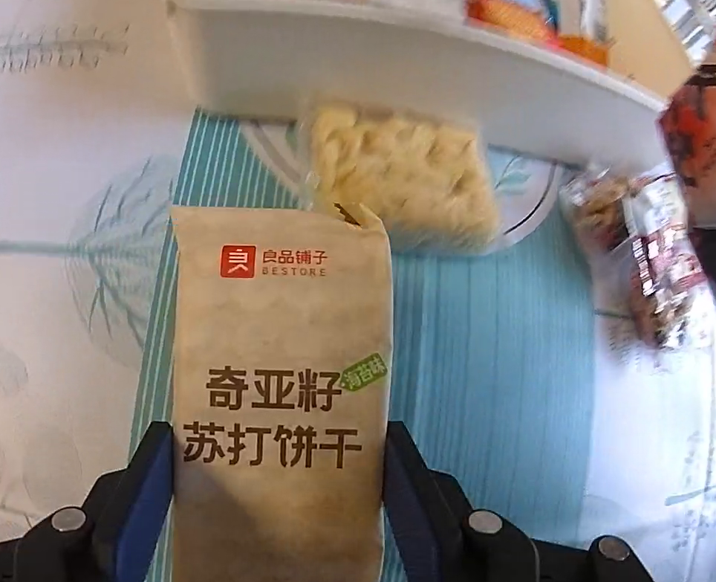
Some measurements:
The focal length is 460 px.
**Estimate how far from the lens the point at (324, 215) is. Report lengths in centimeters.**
Approx. 12.4 cm

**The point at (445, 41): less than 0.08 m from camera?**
No

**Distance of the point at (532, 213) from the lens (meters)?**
Approx. 0.242 m

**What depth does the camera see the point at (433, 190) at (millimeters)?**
Approx. 188 mm

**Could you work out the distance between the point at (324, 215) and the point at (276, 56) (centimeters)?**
Approx. 8.7 cm

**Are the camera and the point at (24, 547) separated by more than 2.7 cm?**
Yes

